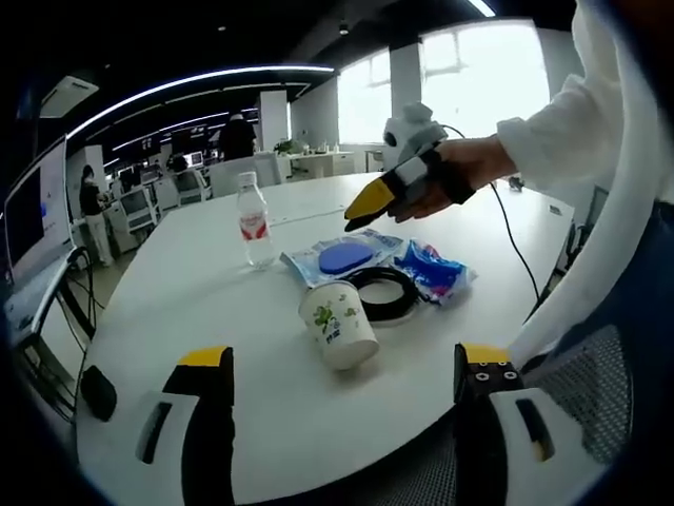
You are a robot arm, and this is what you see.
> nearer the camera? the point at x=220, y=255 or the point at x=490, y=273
The point at x=490, y=273.
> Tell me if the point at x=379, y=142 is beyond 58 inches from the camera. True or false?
True.
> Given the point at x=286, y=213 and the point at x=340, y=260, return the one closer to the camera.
The point at x=340, y=260.
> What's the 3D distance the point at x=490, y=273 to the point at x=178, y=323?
21.5 inches.
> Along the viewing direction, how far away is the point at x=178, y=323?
10.2 inches.
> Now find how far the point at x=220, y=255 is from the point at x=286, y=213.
11.1 inches.
